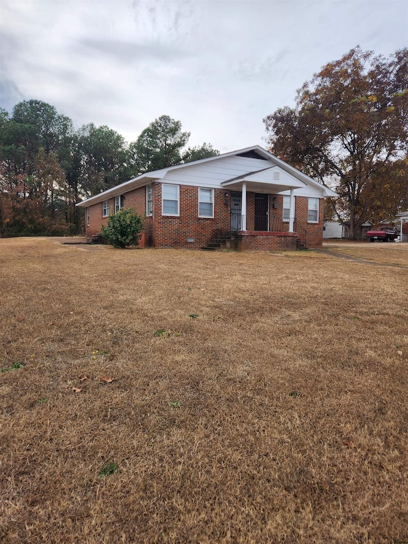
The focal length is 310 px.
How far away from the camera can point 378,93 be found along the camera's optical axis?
23438 millimetres

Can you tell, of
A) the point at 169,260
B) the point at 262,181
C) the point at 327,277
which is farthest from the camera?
the point at 262,181

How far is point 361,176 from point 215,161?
15.9 metres

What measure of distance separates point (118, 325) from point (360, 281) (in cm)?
497

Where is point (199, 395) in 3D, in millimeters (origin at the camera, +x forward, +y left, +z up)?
(2119, 28, -848)

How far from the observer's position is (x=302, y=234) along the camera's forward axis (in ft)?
55.6

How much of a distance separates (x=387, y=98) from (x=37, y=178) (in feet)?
104

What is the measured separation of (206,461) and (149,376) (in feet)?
3.02

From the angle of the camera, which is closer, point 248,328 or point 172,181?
point 248,328

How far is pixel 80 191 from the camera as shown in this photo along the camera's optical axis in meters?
38.1

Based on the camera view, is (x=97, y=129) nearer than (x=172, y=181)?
No

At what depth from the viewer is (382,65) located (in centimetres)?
2361

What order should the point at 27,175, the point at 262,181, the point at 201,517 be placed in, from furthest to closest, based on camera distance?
the point at 27,175 → the point at 262,181 → the point at 201,517

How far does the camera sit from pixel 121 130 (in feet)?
133

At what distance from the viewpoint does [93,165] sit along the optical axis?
125ft

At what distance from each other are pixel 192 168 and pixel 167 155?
24.9m

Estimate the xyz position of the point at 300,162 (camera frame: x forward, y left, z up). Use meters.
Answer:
(26.62, -8.32, 9.39)

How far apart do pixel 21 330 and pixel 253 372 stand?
2455 millimetres

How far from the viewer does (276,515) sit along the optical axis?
1.28m

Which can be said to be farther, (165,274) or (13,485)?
(165,274)

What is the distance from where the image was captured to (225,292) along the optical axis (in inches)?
201

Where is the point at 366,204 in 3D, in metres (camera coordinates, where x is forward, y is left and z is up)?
(26.05, -13.67, 5.69)

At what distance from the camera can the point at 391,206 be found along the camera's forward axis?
2530 centimetres
